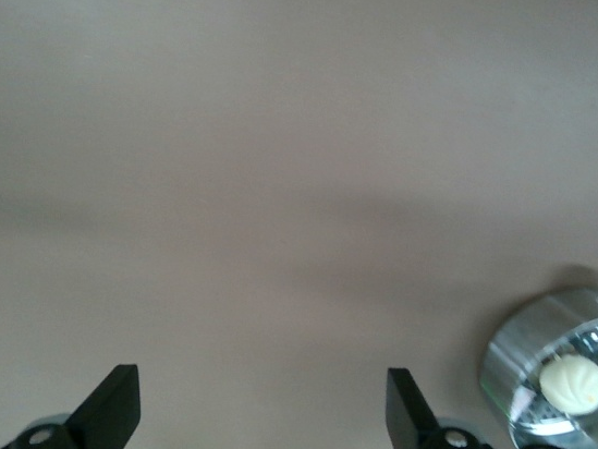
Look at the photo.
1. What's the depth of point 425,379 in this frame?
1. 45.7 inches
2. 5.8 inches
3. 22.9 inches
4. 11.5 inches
3. 22.9 inches
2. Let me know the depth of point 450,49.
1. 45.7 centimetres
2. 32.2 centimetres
1. 45.7 centimetres
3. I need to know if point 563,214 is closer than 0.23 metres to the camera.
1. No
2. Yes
1. No
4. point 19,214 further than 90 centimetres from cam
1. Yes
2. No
2. No
